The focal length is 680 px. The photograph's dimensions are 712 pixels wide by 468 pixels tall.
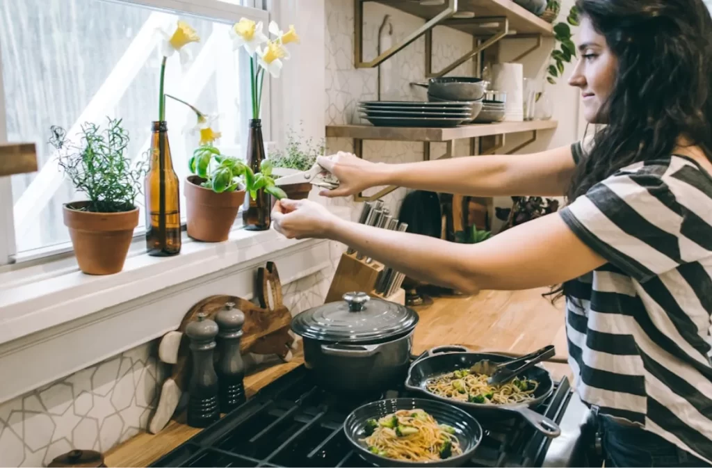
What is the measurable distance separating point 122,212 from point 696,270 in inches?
34.0

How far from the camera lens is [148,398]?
1.26 metres

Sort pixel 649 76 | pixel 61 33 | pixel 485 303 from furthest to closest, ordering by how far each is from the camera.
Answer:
pixel 485 303
pixel 61 33
pixel 649 76

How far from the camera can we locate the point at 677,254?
91cm

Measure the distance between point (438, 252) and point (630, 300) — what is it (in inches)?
11.2

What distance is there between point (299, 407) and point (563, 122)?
2319mm

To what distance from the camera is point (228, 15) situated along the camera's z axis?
1.50 metres

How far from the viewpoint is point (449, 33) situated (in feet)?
8.87

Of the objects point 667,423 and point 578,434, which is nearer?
point 667,423

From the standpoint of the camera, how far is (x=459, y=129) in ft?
5.94

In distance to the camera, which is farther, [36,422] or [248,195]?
[248,195]

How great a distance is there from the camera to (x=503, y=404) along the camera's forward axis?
120 cm

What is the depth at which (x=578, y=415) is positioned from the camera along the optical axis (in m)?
1.29

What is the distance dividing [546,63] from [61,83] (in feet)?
7.98

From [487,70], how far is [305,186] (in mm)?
1373

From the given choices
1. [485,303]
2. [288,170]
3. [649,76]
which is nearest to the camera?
[649,76]

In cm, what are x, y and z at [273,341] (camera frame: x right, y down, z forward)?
(-18, 23, 147)

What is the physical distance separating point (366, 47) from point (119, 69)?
85 cm

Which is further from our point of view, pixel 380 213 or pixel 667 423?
pixel 380 213

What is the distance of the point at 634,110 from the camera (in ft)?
3.20

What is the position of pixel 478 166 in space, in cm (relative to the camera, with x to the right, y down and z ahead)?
(25, -14, 139)

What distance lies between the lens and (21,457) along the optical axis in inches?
40.8

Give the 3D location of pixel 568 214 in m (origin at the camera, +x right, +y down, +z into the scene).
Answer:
(0.28, -0.03, 0.91)
